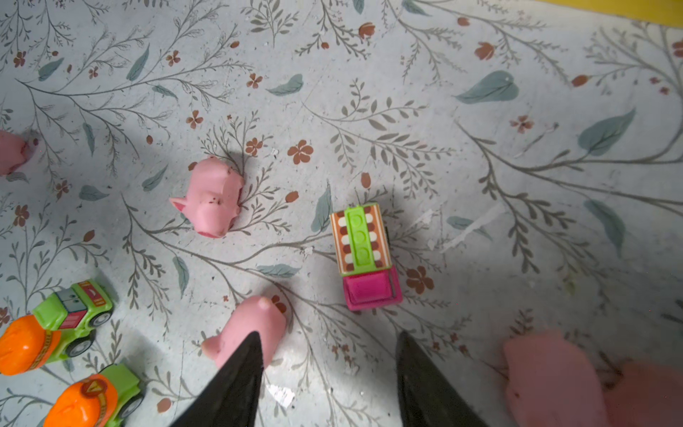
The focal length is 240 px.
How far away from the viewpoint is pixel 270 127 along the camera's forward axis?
17.1cm

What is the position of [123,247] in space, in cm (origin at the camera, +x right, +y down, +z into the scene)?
(-15.4, 2.8, 17.9)

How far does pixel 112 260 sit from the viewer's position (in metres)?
0.18

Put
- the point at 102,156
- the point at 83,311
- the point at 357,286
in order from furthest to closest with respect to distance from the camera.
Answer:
the point at 102,156 > the point at 83,311 > the point at 357,286

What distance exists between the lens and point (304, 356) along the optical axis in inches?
5.48

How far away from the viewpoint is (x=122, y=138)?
0.651ft

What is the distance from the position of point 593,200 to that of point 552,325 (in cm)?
6.3

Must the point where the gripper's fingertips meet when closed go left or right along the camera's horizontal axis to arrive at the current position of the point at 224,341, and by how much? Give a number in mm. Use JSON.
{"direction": "left", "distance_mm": 54}

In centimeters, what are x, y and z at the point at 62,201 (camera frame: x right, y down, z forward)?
(-22.4, -0.5, 20.0)

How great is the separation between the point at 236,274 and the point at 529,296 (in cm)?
16.7

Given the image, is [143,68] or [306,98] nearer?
[306,98]

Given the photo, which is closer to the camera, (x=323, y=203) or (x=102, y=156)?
(x=323, y=203)

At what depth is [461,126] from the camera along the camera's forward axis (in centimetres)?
14.3

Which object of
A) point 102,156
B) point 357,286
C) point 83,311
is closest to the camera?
point 357,286

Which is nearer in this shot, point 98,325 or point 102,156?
point 98,325

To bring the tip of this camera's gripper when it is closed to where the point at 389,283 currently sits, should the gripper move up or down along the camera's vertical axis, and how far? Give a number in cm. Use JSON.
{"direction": "up", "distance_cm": 1.7}

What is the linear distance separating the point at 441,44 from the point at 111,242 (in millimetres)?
271

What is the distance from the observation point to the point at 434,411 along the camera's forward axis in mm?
66

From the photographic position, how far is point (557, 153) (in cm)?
13.0

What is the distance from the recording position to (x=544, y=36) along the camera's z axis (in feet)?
0.47

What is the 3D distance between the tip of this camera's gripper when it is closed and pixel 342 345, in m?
0.05

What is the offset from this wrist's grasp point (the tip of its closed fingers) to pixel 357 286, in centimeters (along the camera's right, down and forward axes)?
(1.4, -1.6, 1.7)

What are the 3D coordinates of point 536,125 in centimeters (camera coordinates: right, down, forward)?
(11.7, -4.4, 13.5)

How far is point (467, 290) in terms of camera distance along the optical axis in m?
0.13

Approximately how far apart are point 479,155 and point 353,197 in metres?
0.08

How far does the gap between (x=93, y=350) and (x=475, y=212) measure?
26.8cm

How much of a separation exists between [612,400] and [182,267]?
23.3 cm
